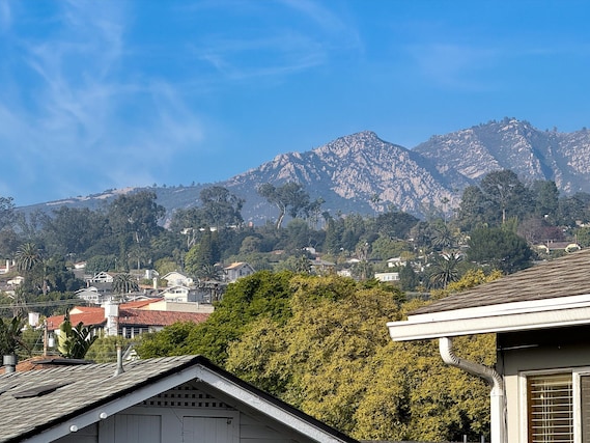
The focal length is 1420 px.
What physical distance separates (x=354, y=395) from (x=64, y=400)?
46.6 metres

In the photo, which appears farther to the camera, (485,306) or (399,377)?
(399,377)

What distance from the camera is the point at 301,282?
258 ft

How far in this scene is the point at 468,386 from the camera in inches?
2151

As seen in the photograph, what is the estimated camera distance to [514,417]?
1195cm

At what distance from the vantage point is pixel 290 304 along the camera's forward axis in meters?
78.7

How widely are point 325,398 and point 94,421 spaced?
48313 millimetres

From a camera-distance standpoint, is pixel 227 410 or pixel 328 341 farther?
pixel 328 341

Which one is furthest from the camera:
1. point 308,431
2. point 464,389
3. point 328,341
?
point 328,341

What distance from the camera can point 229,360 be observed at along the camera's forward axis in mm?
72787

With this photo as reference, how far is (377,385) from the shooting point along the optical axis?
56.7 meters

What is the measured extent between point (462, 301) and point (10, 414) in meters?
4.51

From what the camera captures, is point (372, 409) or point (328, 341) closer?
point (372, 409)

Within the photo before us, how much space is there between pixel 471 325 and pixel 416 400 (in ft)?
146

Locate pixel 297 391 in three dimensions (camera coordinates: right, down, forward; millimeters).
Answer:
(99, 8070, 67377)

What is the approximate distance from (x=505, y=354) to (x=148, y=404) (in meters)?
3.37

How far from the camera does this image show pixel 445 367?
189 ft

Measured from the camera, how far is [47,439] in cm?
1195

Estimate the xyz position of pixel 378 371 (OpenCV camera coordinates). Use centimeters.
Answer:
(344, 616, 5809)

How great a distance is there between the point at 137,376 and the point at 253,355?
194 ft

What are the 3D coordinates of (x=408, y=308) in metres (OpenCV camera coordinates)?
(5.12, 3.95, 64.33)

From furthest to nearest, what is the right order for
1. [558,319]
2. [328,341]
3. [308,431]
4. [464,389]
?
[328,341] → [464,389] → [308,431] → [558,319]

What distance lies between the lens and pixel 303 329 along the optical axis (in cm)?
6756
